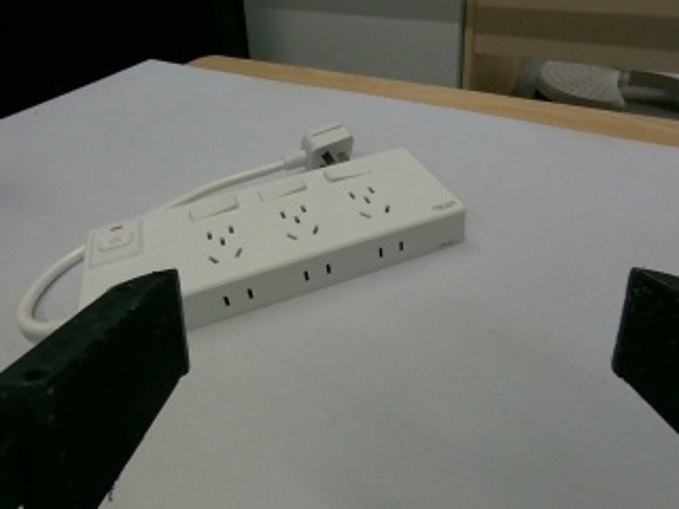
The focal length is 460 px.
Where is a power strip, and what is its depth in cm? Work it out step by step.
Position in the image: (281, 240)
Edges: (19, 304), (429, 173)
Apparent size = sqrt((429 - 19)^2 + (304 - 173)^2) = 430 px
Real size ≈ 25.3 cm
Depth = focal length * real size / apparent size = 460 * 25.3 / 430 = 27.1 cm
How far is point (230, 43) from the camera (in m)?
1.501
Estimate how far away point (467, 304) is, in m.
0.239
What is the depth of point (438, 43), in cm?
147.3
